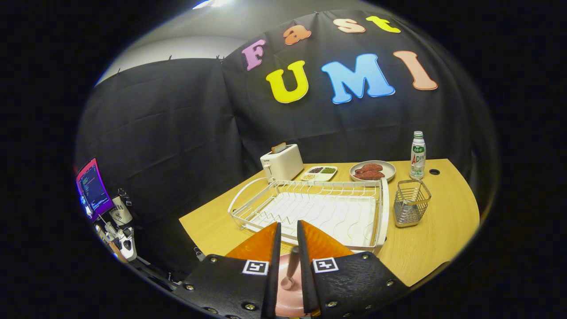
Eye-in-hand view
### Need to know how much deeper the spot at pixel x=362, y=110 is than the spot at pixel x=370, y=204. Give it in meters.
0.287

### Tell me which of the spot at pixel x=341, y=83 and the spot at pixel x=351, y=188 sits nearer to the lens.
spot at pixel x=351, y=188

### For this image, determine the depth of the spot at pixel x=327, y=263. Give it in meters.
0.063

